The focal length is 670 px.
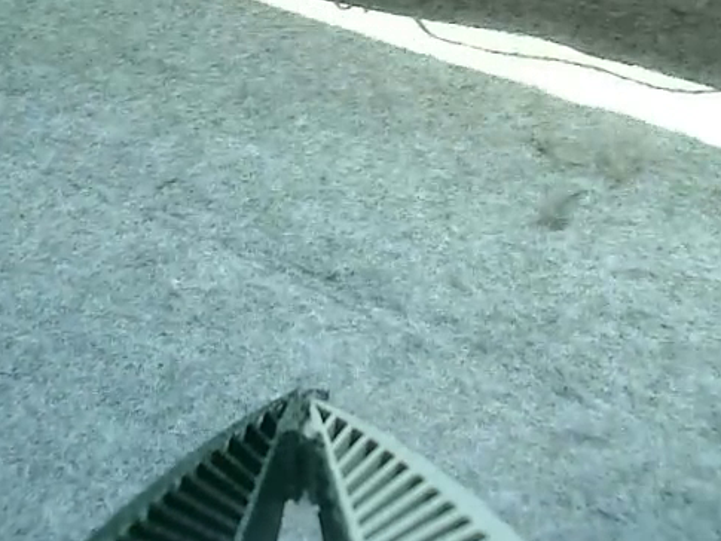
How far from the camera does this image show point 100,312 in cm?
24.8

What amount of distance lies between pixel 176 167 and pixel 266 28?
11.5cm

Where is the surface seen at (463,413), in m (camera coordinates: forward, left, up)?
(0.221, -0.034, -0.048)

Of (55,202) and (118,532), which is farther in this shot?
(55,202)

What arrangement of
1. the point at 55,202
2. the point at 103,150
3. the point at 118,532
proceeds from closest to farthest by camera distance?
the point at 118,532
the point at 55,202
the point at 103,150

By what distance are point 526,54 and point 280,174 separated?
15.1 centimetres

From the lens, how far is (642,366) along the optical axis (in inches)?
9.20

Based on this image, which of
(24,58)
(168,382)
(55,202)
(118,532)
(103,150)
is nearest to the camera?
(118,532)

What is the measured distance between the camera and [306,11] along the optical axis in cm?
38.3

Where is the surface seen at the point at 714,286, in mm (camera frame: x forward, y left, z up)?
(256, -133, -6)

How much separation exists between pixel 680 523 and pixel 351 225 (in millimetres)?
156

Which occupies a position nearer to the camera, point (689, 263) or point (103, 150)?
point (689, 263)

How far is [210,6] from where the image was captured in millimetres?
385

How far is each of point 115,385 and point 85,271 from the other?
0.185 ft

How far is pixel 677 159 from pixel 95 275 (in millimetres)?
251

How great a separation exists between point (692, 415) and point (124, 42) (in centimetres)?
32.2

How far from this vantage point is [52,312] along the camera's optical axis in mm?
248

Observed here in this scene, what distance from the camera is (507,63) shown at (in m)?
0.35

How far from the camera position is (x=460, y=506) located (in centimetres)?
9.6

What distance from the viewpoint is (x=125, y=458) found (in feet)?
0.69

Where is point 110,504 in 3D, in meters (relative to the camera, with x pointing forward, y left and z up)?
(0.201, 0.077, -0.072)

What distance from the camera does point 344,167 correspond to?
29.9 cm

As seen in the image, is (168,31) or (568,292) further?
(168,31)
